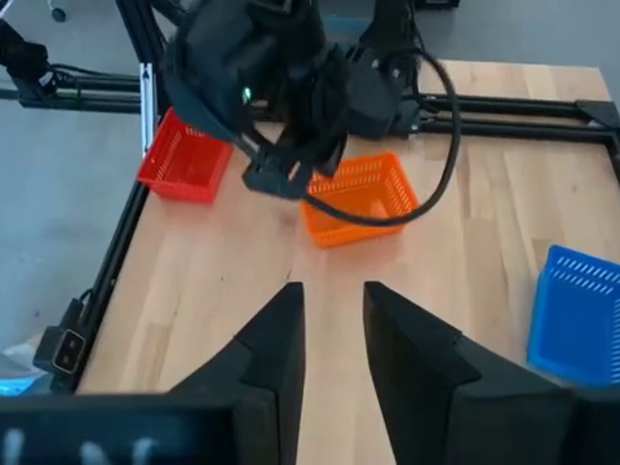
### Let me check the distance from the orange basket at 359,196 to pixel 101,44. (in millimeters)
2359

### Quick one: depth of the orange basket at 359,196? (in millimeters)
642

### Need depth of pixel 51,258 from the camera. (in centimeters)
152.9

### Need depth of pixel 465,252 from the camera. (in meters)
0.588

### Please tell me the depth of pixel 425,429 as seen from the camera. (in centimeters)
7.0

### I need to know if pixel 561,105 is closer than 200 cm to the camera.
Yes.

